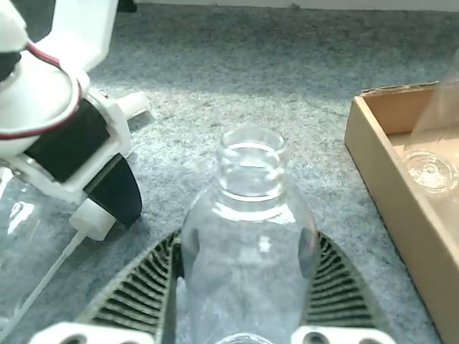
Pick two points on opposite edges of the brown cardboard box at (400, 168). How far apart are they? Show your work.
True span ≈ 14.0 cm
Edge pixels: (384, 88), (431, 315)
Span in the image = sqrt((431 - 384)^2 + (315 - 88)^2) = 232 px
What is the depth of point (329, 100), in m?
0.276
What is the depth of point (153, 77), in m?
0.307
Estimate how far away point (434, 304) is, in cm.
16.0
